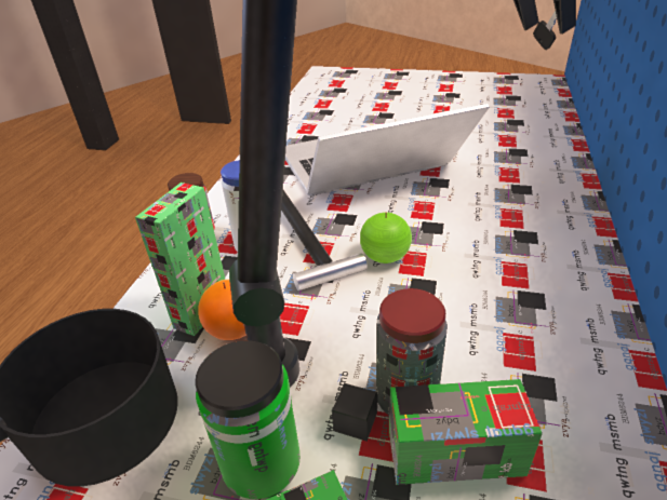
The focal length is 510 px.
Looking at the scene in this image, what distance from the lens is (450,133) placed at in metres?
0.906

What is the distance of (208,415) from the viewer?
0.439 m

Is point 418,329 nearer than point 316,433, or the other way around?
point 418,329

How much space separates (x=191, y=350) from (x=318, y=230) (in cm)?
30.7

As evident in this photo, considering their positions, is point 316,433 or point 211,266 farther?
point 211,266

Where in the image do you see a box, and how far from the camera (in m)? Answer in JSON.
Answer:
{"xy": [182, 252], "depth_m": 0.629}

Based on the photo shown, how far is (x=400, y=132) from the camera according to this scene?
0.843 meters

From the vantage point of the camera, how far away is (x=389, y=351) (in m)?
0.510

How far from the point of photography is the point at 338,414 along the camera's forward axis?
54.4cm

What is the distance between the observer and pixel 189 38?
2.509 m

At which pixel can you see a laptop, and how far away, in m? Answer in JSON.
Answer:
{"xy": [382, 150], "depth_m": 0.885}

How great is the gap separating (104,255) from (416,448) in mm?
1679

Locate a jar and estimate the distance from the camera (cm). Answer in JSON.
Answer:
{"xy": [409, 341], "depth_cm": 49.2}

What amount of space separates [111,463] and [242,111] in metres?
0.381

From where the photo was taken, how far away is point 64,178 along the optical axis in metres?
2.355

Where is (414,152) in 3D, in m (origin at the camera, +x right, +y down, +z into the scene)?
(0.150, -0.179, 0.936)

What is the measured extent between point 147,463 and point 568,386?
0.486m

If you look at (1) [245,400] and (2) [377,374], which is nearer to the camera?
(1) [245,400]

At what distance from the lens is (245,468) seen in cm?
47.2

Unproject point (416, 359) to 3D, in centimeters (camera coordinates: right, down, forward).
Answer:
(8.2, 10.8, 50.2)
